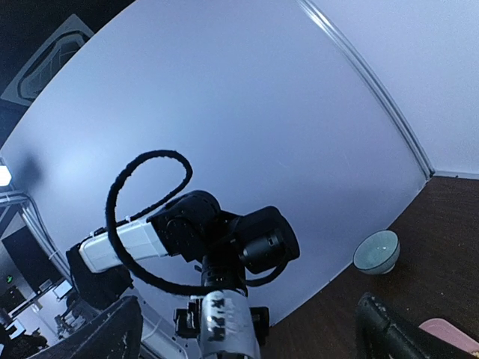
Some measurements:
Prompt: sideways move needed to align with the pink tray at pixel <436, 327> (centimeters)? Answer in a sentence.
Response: Laterally, the pink tray at pixel <436, 327> lies away from the gripper tips by 29.8 cm right.

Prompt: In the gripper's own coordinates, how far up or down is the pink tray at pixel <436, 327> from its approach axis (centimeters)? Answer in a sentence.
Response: The gripper's vertical error to the pink tray at pixel <436, 327>, expressed in its own frame, is 23.1 cm down.

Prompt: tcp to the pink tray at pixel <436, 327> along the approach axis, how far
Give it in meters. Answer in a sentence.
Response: The along-axis distance from the fingertips to the pink tray at pixel <436, 327> works out to 0.089 m.

